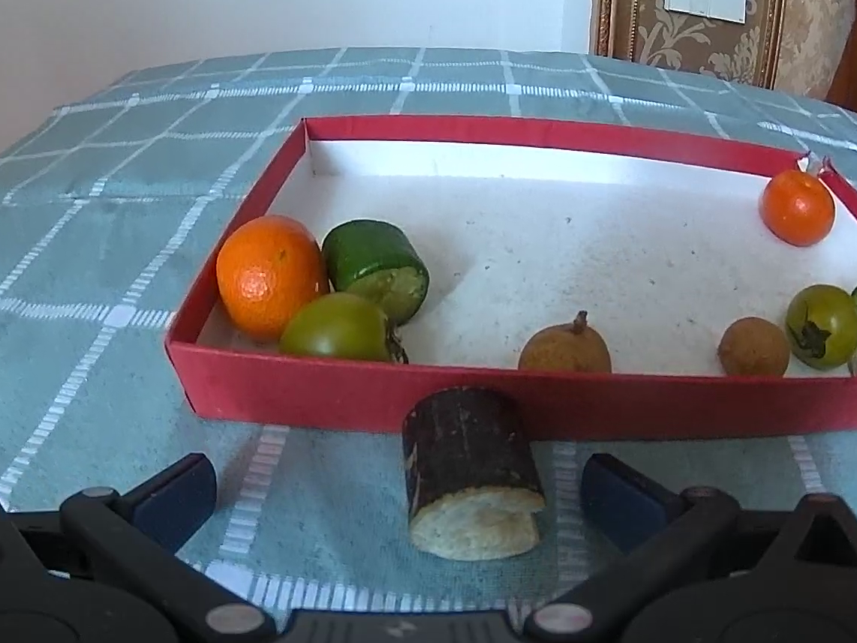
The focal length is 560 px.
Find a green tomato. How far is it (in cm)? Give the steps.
Location: (337, 326)
Edges: (288, 321), (389, 329)
Apparent size = √((389 - 288)² + (329 - 321)²) = 101 px
Actual size ≈ 3.0 cm
Distance from the camera = focal length × actual size / apparent size = 560 × 3.0 / 101 = 16.6 cm
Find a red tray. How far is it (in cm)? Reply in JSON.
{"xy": [573, 407], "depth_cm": 14.9}
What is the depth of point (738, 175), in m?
0.284
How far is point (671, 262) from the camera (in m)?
0.236
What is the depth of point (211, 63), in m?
0.591
